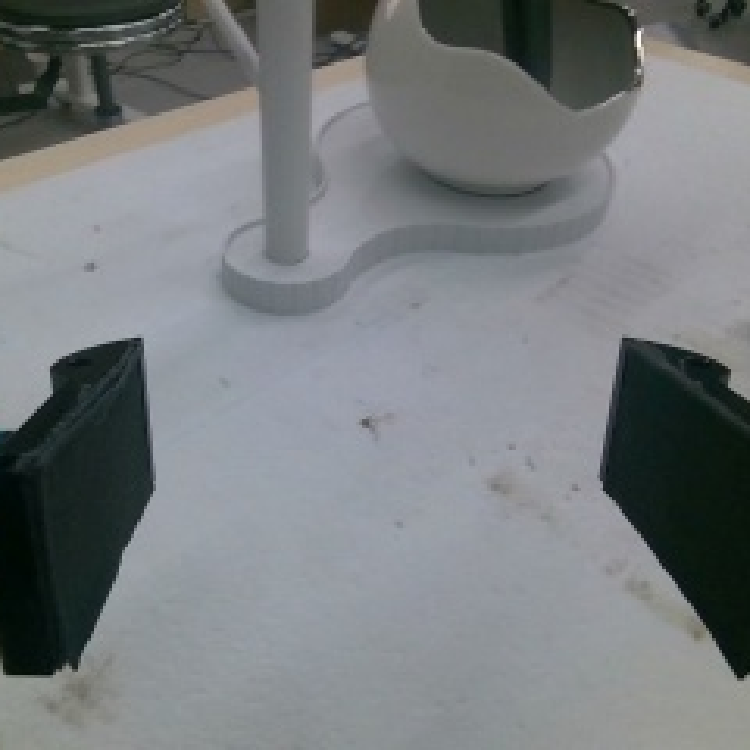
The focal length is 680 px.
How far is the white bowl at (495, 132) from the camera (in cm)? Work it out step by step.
True span ≈ 12.1 cm
Edges: (370, 96), (635, 96)
Apparent span = 635 − 370 = 265 px
Depth = focal length × true span / apparent span = 680 × 12.1 / 265 = 31.0 cm
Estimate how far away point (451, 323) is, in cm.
29.2
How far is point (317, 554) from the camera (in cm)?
20.7
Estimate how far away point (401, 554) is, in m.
0.21
